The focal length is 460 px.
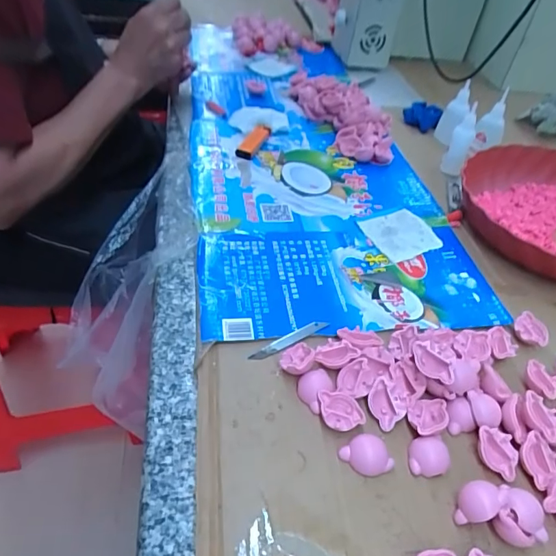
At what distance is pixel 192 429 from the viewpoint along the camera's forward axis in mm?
342

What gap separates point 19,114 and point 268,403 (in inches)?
16.89

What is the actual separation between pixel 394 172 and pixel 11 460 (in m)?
0.937

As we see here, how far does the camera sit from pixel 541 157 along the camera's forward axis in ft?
1.985

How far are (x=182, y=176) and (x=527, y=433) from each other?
443 millimetres

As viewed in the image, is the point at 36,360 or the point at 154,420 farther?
the point at 36,360

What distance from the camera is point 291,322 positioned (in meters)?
0.410

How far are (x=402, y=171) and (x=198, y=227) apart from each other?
292mm

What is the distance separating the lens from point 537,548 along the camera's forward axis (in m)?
0.298

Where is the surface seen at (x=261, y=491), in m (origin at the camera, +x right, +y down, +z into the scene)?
(-0.011, 0.143, 0.306)

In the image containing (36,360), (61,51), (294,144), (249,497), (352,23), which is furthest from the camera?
(36,360)

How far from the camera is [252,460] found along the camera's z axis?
0.321 metres

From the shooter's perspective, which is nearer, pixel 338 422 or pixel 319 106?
pixel 338 422

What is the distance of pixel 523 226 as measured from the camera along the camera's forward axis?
54.7 cm

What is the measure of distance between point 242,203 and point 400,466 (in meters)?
0.326

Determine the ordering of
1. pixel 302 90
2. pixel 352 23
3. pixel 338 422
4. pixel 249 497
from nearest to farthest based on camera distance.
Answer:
pixel 249 497 < pixel 338 422 < pixel 302 90 < pixel 352 23

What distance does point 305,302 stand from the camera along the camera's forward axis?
43.0 cm

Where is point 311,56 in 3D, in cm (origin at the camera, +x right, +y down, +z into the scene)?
(6.7, -43.5, 90.2)

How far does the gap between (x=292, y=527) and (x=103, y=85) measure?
565 mm

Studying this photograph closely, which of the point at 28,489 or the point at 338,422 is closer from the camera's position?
the point at 338,422

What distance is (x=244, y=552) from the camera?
281 mm

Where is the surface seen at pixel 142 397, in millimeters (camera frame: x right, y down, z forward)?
(-174, 153, 588)

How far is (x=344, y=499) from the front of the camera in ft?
1.008
